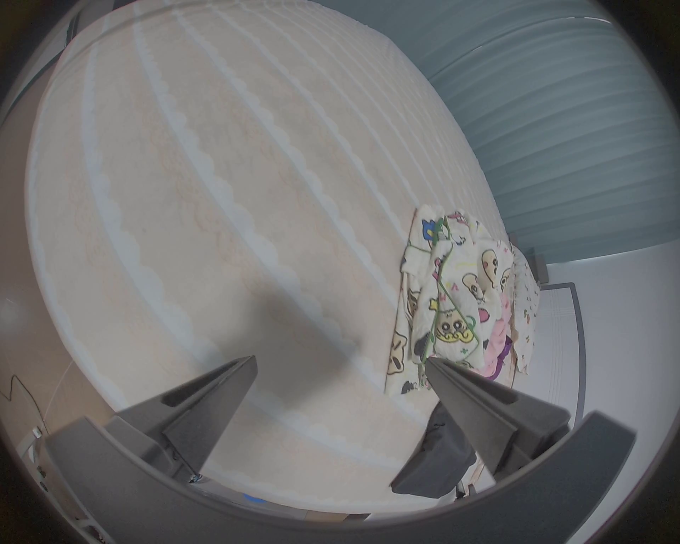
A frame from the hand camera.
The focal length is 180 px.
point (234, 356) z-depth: 11 cm
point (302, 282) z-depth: 14 cm
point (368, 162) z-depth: 21 cm
